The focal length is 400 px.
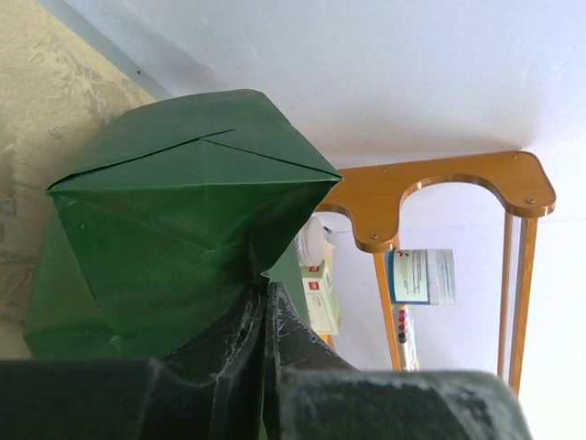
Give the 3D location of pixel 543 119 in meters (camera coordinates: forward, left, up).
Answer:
(0.364, -0.230, 0.092)

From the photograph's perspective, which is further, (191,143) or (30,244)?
(30,244)

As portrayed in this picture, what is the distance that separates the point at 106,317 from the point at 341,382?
13.3cm

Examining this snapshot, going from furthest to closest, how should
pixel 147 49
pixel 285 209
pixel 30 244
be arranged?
pixel 147 49 > pixel 30 244 > pixel 285 209

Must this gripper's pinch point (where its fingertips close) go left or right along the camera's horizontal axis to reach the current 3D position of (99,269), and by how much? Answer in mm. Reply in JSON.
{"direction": "left", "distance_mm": 57}

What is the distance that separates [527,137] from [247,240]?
1.224 feet

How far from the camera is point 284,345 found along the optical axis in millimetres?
85

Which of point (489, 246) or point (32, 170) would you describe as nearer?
point (32, 170)

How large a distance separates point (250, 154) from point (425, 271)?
0.345 m

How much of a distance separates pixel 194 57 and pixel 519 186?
316 millimetres

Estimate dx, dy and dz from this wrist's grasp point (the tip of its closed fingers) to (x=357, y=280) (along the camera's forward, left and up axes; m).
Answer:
(0.639, -0.138, -0.096)

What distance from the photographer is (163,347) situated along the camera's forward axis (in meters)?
0.148

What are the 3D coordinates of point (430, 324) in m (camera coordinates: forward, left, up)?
(0.747, -0.261, -0.199)

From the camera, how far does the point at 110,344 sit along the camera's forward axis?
0.486 ft

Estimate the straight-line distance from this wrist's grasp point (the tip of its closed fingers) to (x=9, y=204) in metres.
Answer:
0.156

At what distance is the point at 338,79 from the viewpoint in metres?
0.333

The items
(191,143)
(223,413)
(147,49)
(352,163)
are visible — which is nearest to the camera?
(223,413)

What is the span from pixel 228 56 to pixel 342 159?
0.211m

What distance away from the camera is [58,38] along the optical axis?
9.47 inches

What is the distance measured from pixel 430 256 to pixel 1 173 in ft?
1.310

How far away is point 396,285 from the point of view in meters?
0.447

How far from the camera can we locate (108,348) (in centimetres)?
14.9

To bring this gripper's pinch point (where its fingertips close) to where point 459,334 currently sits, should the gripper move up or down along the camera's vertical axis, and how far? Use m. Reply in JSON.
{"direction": "down", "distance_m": 0.185}

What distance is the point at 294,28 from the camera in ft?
0.919

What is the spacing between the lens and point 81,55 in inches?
10.07

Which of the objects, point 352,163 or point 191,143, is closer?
point 191,143

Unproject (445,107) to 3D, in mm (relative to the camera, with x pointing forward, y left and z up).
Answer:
(360, -138, 102)
